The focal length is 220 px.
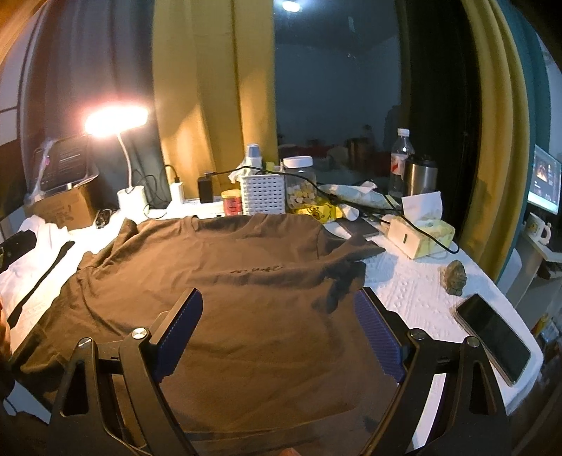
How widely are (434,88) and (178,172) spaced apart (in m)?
1.01

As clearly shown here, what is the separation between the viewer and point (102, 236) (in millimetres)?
424

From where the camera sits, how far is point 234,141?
0.54 m

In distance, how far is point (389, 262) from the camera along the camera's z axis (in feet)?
1.11

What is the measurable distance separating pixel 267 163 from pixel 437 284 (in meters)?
0.43

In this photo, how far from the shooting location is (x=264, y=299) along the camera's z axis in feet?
0.92

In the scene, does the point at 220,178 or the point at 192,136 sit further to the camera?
the point at 220,178

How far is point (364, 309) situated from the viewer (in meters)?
0.10

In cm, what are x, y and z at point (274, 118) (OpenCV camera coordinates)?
(-0.9, -25.2, 45.2)

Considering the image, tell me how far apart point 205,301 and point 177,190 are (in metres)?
0.36

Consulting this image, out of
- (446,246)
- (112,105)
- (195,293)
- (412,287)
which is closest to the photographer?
(195,293)

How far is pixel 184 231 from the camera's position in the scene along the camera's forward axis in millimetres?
450

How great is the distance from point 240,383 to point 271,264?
198 mm

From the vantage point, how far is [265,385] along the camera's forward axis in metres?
0.17

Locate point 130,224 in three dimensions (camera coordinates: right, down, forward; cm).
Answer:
(-31.6, -1.0, 38.8)

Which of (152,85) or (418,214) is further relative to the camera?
(152,85)

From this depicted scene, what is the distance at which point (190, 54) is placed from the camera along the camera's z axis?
349mm

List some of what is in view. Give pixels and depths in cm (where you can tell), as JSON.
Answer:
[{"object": "tissue box", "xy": [420, 237], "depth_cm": 31.4}, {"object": "phone", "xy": [492, 336]}, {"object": "white basket", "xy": [261, 193], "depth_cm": 46.3}, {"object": "small figurine", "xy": [455, 276], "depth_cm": 24.1}]
